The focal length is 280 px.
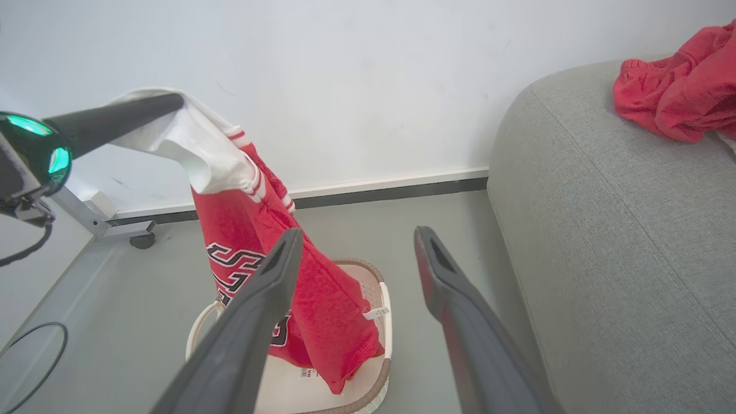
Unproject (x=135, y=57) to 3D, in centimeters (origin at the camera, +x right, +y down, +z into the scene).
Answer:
(-49.0, -36.0, 56.4)

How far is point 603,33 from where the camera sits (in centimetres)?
48.3

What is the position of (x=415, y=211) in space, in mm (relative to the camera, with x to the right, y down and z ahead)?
(122, -46, 738)

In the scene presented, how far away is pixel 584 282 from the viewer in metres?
0.272

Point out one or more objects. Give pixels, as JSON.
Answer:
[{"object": "cream perforated basket", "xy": [386, 315]}]

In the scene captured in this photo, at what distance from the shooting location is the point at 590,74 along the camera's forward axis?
38.6 cm

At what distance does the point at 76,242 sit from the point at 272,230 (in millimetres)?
897

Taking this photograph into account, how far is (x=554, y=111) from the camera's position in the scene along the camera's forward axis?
1.241 feet

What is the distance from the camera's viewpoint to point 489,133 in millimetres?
632

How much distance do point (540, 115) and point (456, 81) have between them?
0.740 ft

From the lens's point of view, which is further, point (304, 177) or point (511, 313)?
point (304, 177)

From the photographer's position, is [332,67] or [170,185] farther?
[170,185]

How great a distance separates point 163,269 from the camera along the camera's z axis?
2.526ft

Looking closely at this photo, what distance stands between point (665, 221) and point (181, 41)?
0.790 m

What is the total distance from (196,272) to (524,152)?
79.3 cm

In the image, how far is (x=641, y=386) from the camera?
204 millimetres

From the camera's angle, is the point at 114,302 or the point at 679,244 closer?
the point at 679,244

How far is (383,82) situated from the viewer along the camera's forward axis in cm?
57.4
